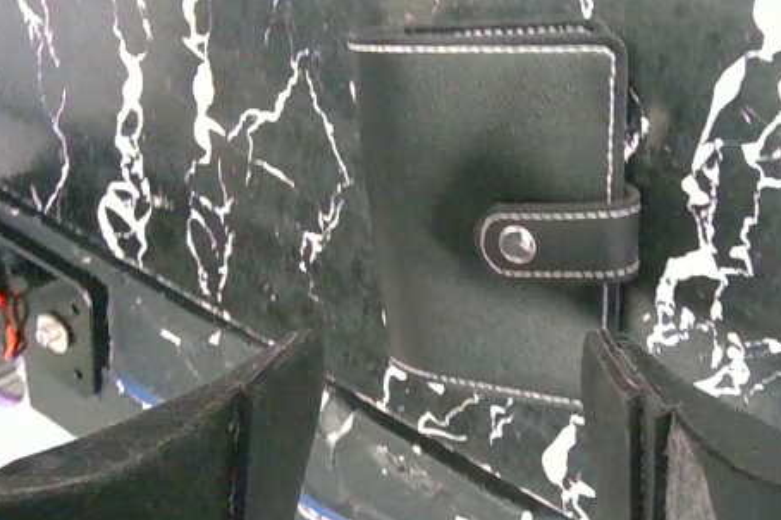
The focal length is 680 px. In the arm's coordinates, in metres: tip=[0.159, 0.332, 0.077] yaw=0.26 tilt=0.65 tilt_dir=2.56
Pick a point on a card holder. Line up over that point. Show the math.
Card holder: pixel (504, 207)
Spot straight below the gripper: (517, 280)
Error right in the picture: about -0.005 m
Error up in the picture: about 0.019 m
Picture right, in the arm's axes = (cos(yaw), sin(yaw)) = (cos(0.26), sin(0.26)) = (0.966, 0.257)
Picture up, in the arm's axes = (-sin(yaw), cos(yaw)) = (-0.257, 0.966)
Move = error right * picture right + error up * picture up = -0.005 * (0.966, 0.257) + 0.019 * (-0.257, 0.966) = (-0.010, 0.017) m
Goal = tip + move = (0.159, 0.332) + (-0.010, 0.017) = (0.149, 0.349) m
Distance to move = sqrt((-0.010)^2 + 0.017^2) = 0.01972 m
Lined up before moving (within 0.02 m)? 0.01972 < 0.02, so yes
